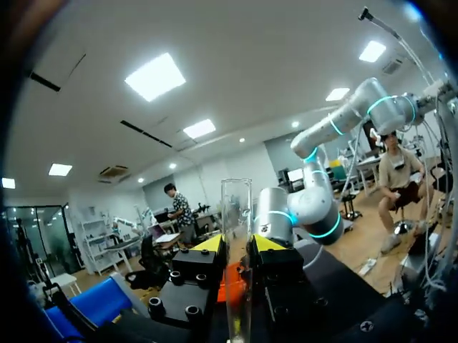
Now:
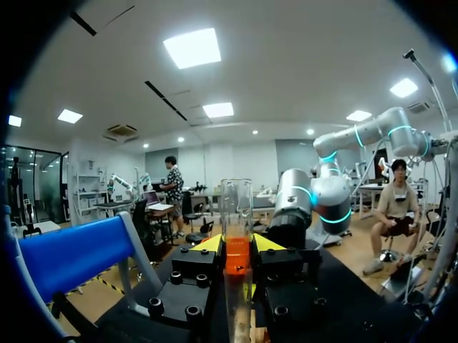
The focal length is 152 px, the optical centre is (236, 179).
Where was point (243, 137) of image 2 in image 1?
[232, 148]
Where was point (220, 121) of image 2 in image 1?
[204, 139]
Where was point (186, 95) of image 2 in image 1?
[164, 123]
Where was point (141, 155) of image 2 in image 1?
[139, 190]
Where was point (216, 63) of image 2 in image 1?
[182, 85]
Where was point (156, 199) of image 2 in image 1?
[162, 232]
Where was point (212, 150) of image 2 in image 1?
[205, 168]
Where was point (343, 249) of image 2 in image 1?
[356, 232]
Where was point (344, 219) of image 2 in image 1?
[334, 229]
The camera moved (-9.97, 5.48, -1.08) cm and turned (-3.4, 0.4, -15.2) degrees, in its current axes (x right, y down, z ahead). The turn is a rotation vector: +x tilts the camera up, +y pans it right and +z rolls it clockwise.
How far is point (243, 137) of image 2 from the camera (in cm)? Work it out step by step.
Match in image 1: (232, 148)
Lens distortion: small
Corrected for the turn = (232, 148) rotated by (3.4, -0.4, 15.2) degrees = (240, 138)
Parallax in x = 240 - 243 = -3 px, too small to triangulate
Depth by eye ≈ 495.2 cm
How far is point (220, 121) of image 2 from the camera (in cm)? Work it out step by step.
Match in image 1: (204, 139)
Lens distortion: small
Corrected for the turn = (204, 139) rotated by (3.4, -0.4, 15.2) degrees = (215, 122)
Parallax in x = 215 - 220 = -5 px, too small to triangulate
Depth by eye ≈ 375.4 cm
